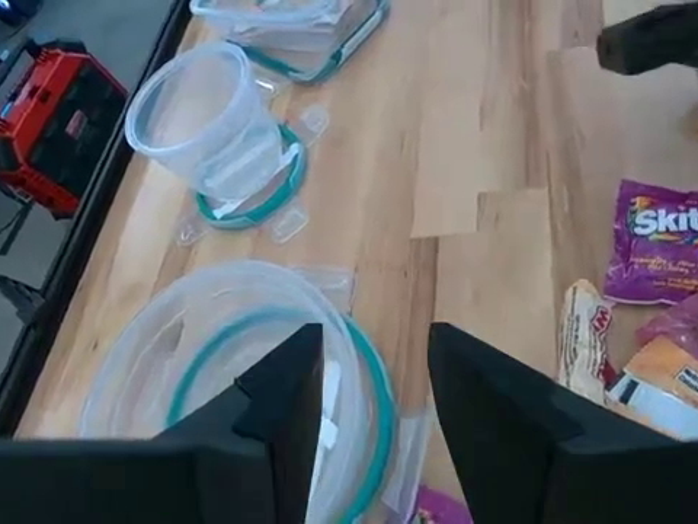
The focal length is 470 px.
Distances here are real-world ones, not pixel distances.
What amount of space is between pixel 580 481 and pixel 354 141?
1.212ft

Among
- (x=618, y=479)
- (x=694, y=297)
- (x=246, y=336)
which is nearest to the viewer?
(x=618, y=479)

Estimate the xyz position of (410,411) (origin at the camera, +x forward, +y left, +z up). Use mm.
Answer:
(278, -36, -88)

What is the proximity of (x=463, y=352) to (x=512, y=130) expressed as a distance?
300 mm

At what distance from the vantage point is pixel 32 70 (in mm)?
1573

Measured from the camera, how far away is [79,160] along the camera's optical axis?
1654mm

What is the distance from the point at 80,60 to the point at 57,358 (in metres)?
1.588

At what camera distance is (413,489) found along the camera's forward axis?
9.93 inches

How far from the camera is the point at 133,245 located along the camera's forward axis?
441 millimetres

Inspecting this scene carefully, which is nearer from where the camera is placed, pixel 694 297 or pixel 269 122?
pixel 694 297

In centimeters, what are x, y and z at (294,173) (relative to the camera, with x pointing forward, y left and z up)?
(39.4, 4.6, 7.4)

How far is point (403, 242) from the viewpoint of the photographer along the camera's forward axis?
33.6 centimetres

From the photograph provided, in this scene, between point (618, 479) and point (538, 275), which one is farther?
point (538, 275)

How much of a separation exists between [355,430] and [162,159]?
0.775ft

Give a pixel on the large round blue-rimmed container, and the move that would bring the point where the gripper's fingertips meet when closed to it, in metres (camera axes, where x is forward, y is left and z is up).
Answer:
[162, 380], offset (0.245, 0.150, -0.071)

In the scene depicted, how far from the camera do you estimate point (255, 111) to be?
35.1cm

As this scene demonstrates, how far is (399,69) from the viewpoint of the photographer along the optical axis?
0.422 meters

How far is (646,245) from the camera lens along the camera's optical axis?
0.269 metres
